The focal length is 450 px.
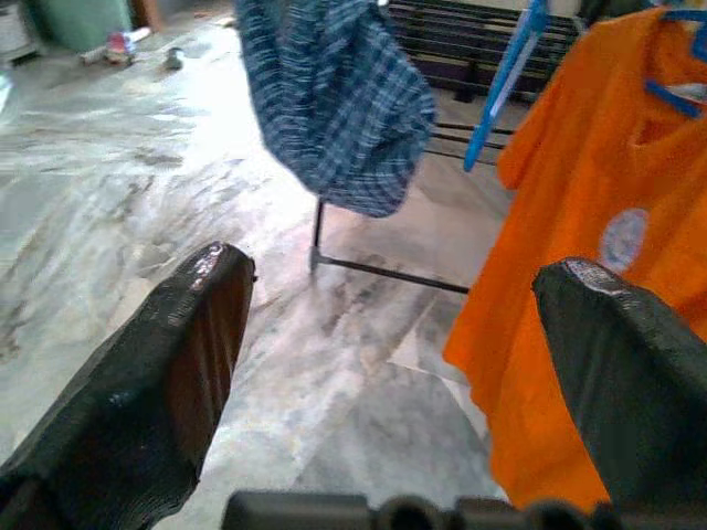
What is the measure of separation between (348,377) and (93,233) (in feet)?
2.544

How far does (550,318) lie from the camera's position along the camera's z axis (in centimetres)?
9.6

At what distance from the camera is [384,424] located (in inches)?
33.68

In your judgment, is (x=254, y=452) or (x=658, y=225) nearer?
(x=658, y=225)

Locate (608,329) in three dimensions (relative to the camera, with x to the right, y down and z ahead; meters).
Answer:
(0.043, 0.011, 0.074)

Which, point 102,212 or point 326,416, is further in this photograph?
point 102,212

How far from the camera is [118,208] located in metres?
1.245

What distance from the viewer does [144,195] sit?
1.294 meters

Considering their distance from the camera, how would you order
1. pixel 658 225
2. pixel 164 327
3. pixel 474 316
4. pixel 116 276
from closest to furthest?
pixel 164 327 → pixel 658 225 → pixel 474 316 → pixel 116 276

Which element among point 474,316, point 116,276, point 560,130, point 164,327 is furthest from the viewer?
point 116,276

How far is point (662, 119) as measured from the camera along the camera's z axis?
396 millimetres

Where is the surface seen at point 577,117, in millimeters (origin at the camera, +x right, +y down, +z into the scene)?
(237, -152, 472)

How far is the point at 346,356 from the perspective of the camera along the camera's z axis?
954 millimetres

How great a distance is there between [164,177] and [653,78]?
4.229ft

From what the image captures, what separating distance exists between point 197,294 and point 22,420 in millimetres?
985

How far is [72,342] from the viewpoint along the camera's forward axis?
0.931m

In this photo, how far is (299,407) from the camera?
86.6cm

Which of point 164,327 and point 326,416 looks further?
point 326,416

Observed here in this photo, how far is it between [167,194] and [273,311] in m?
0.553

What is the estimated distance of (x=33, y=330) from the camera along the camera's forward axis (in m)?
0.943

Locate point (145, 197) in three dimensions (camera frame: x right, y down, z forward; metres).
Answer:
(-0.599, -0.184, 1.290)

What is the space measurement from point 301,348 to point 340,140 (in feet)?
2.031

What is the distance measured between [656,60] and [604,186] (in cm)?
11.7
